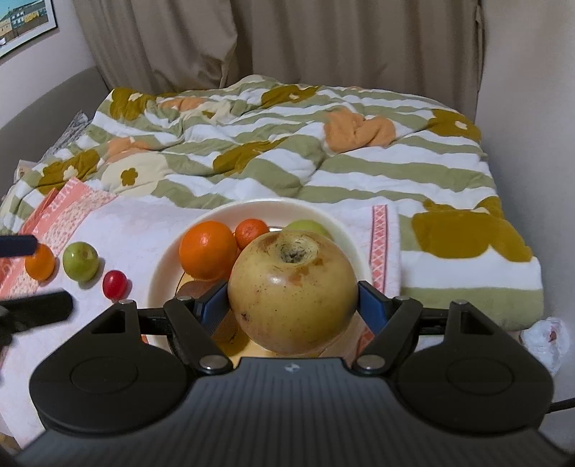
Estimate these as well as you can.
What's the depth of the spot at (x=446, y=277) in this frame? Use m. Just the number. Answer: 0.338
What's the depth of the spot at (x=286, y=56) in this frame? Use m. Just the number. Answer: 1.147
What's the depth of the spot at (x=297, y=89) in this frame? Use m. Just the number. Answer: 1.073
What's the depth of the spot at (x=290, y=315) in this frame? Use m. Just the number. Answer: 0.104
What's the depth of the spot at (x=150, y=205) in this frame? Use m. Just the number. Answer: 0.393
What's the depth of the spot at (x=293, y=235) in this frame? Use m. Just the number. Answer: 0.127
